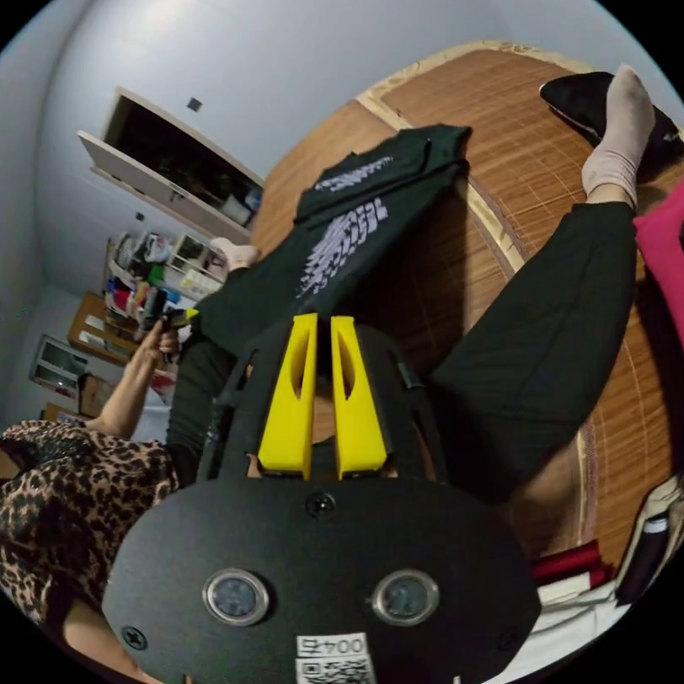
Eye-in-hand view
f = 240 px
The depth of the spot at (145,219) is 2.35 m.
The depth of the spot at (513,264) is 0.33 m.
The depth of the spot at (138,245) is 2.39 m.
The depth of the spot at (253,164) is 2.01 m.
